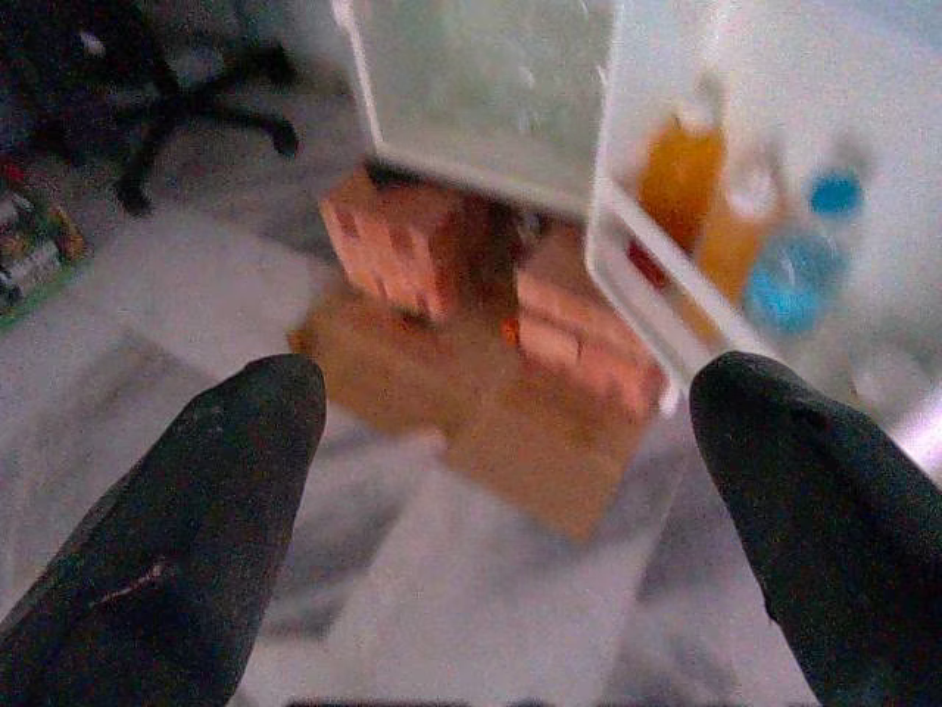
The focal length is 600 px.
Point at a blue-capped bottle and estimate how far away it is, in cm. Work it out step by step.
Location: (797, 279)
Edge pixels: (776, 231), (847, 267)
Apparent size = sqrt((847 - 776)^2 + (267 - 231)^2) = 80 px
Physical size ≈ 5.7 cm
Distance from the camera = focal length * physical size / apparent size = 600 * 5.7 / 80 = 42.8 cm
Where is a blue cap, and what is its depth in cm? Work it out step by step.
Location: (835, 190)
Edge pixels: (836, 171), (836, 215)
Apparent size = 215 - 171 = 44 px
Physical size ≈ 2.9 cm
Distance from the camera = focal length * physical size / apparent size = 600 * 2.9 / 44 = 39.5 cm
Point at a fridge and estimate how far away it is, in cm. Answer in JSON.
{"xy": [524, 102], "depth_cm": 84.2}
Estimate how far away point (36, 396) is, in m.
0.989
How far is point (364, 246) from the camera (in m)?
0.960
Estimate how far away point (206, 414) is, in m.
0.074
